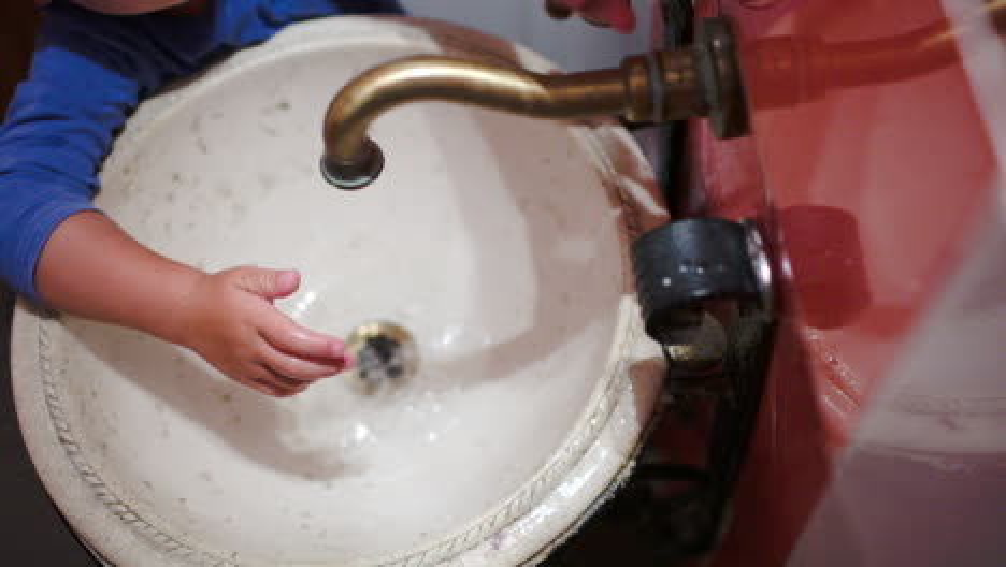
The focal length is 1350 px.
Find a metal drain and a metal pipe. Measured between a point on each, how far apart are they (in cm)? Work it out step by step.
Metal drain: pixel (383, 353), depth ≈ 97.2 cm
Metal pipe: pixel (499, 93), depth ≈ 67.4 cm
Offset in the image plane ≈ 16.8 cm
Depth offset = 97.2 - 67.4 = 29.8 cm
Distance = sqrt(offset in the image plane^2 + depth offset^2) = sqrt(16.8^2 + 29.8^2) = 34.2 cm
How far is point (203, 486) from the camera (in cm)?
83.4
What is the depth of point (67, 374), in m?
0.82
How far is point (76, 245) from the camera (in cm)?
82.2
